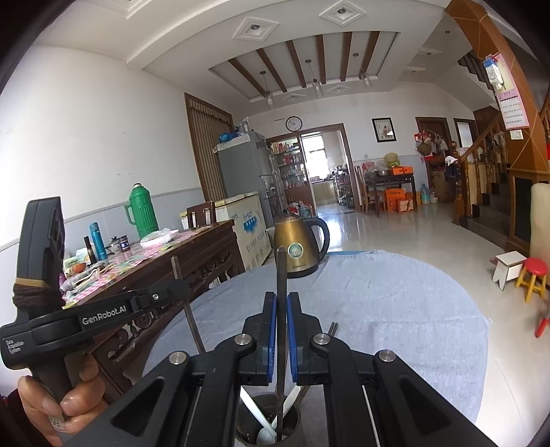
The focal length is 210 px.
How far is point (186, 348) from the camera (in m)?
0.45
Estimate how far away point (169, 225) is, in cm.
193.4
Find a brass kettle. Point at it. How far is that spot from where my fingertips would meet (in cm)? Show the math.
Where the fingertips would meet: at (280, 300), depth ≈ 12.9 cm
Brass kettle: at (295, 235), depth ≈ 71.3 cm
Ahead = object depth - fingertip depth = 71.3 - 12.9 = 58.4 cm
Right of the fingertips ≈ 5.5 cm
Down from the fingertips ≈ -6.2 cm
Distance = √(ahead² + right² + down²) = √(58.4² + 5.5² + (-6.2)²) = 59.0 cm
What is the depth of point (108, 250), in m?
0.99
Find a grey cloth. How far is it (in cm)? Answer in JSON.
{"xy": [386, 300], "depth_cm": 47.4}
